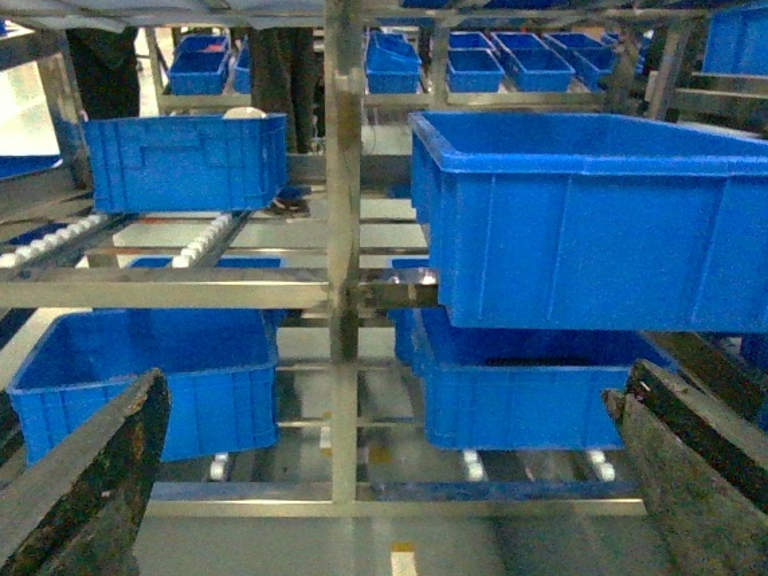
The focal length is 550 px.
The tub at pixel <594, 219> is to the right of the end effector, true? yes
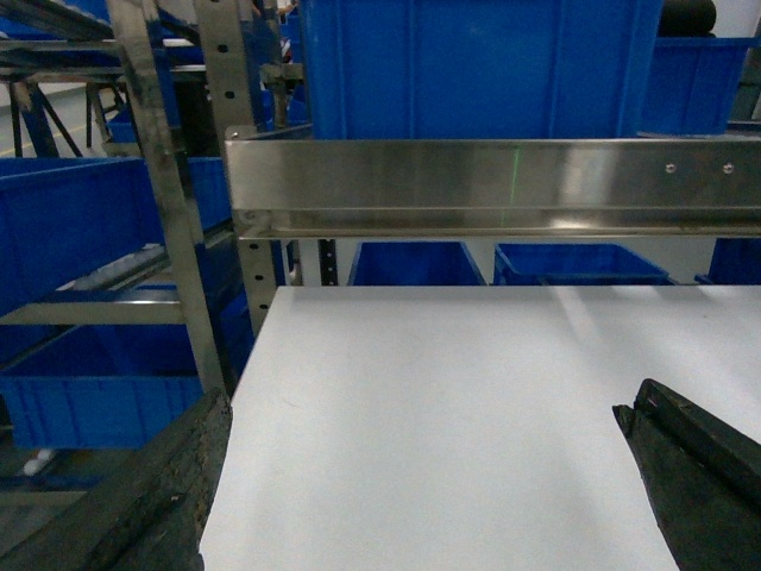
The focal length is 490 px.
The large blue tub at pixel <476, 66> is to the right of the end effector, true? yes
